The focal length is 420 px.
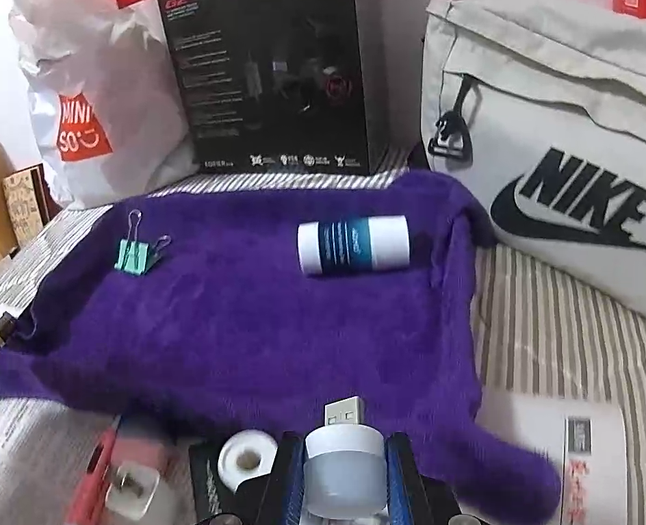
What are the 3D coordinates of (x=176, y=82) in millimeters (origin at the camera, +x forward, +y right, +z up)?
(443, -171, 216)

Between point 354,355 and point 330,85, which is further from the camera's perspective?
point 330,85

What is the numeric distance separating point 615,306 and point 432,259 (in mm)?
141

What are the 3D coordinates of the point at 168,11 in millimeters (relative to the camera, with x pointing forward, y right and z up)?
(371, -164, 275)

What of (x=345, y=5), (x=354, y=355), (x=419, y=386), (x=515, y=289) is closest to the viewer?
(x=419, y=386)

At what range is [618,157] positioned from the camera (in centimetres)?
21.0

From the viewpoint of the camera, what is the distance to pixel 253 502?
0.251 feet

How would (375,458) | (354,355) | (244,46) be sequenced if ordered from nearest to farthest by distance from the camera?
(375,458) < (354,355) < (244,46)

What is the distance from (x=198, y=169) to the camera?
505mm

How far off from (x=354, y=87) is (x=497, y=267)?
215 mm

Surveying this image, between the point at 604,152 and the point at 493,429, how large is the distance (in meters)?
0.18

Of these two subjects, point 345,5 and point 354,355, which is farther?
point 345,5

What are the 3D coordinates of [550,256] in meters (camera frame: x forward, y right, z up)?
(0.273, 0.163, 0.010)

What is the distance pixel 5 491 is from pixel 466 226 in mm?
366

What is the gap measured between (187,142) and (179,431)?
0.38 meters

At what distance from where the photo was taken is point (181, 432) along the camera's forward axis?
0.21 meters

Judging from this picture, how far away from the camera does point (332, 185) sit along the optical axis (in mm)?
433

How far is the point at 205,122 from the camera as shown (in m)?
0.45

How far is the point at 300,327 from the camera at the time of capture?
0.871 feet

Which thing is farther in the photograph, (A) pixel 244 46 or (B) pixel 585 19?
(A) pixel 244 46

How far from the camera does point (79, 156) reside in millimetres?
425

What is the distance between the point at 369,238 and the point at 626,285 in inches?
7.16

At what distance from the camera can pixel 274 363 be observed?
0.24m
